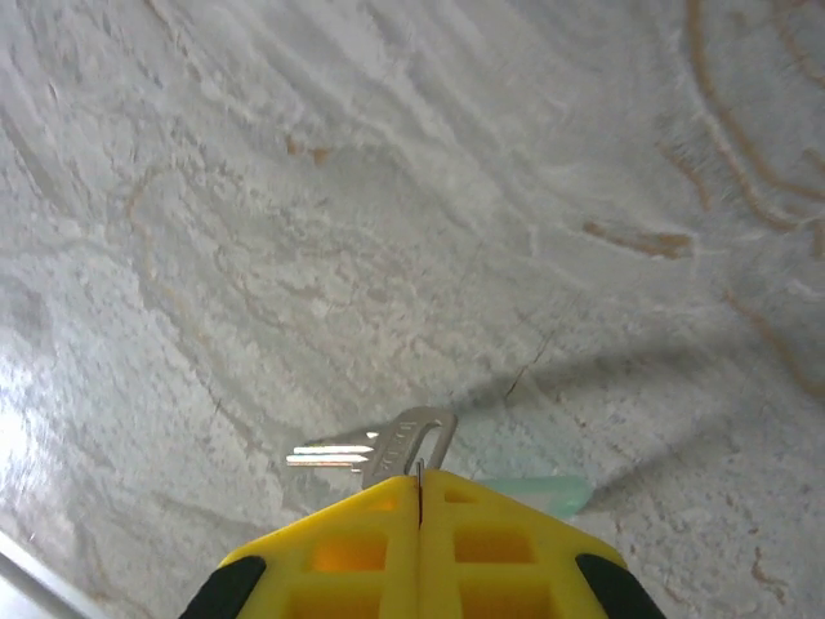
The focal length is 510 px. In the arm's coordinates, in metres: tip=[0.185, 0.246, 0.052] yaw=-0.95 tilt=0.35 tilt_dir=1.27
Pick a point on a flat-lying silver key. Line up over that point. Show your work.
Flat-lying silver key: at (382, 454)
Going straight down, the gripper lands at: (448, 428)
Offset right in the picture ≈ -0.014 m
Offset up in the picture ≈ -0.005 m
Picture right, in the arm's axes = (cos(yaw), sin(yaw)) = (cos(-0.95), sin(-0.95)) = (0.582, -0.813)
Picture up, in the arm's axes = (-sin(yaw), cos(yaw)) = (0.813, 0.582)
Move = offset right × picture right + offset up × picture up = -0.014 × (0.582, -0.813) + (-0.005) × (0.813, 0.582) = (-0.012, 0.008) m
New position = tip + move = (0.185, 0.246) + (-0.012, 0.008) = (0.173, 0.254) m
Length of the move = √((-0.012)² + 0.008²) = 0.014 m
Lined up to begin with (within 0.02 m)? 0.014 < 0.02, so yes
